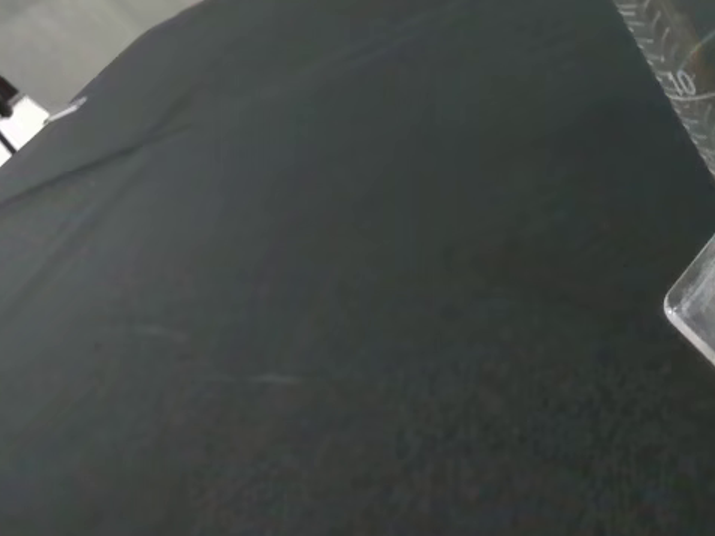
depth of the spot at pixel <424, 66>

Its depth is about 43.6 cm.

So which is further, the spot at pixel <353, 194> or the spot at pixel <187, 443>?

The spot at pixel <353, 194> is further.

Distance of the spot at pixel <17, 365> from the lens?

Roughly 41.9 cm.

